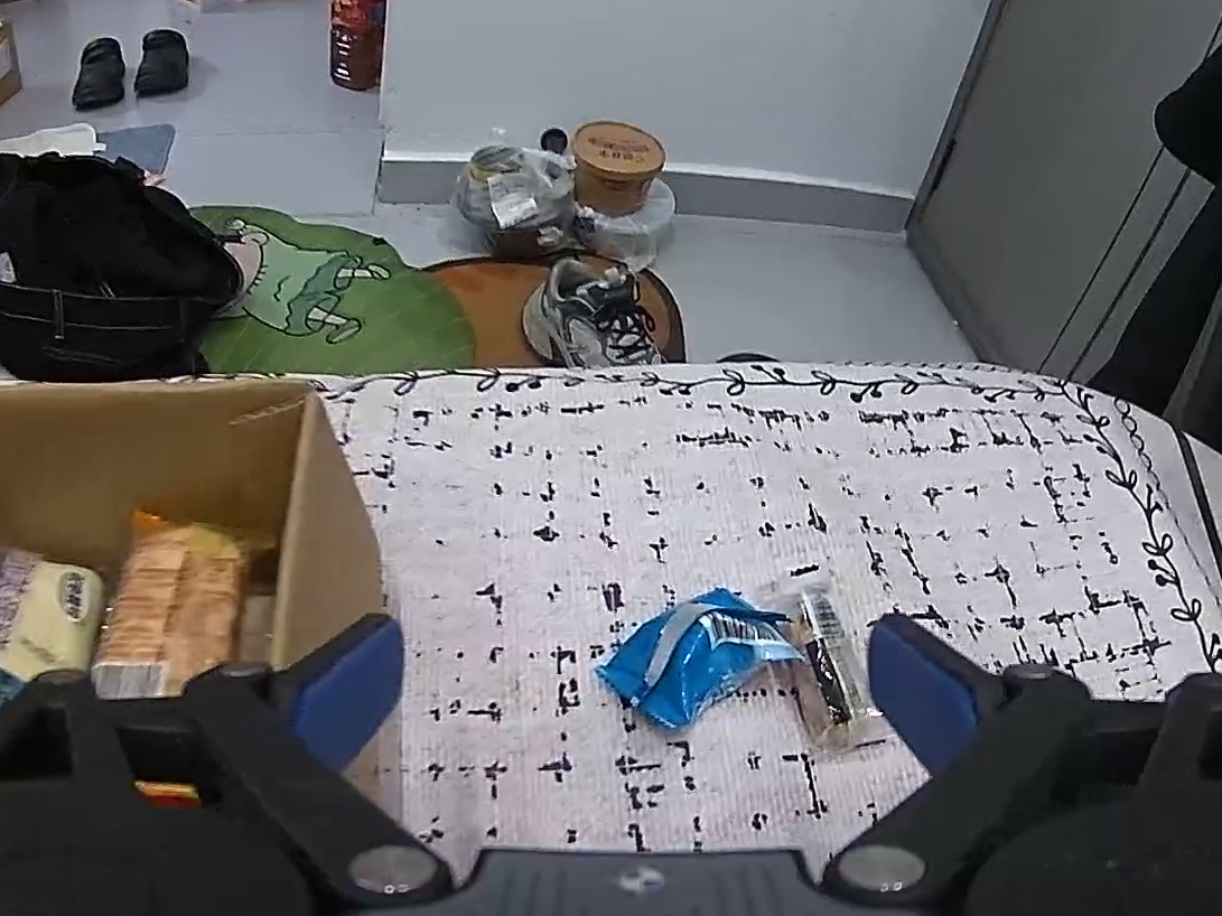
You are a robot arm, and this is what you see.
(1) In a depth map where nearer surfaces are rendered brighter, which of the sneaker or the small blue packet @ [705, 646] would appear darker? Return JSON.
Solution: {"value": "the sneaker"}
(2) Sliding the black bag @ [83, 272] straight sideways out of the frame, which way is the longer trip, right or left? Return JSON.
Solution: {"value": "right"}
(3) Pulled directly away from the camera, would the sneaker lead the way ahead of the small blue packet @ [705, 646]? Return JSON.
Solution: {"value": "yes"}
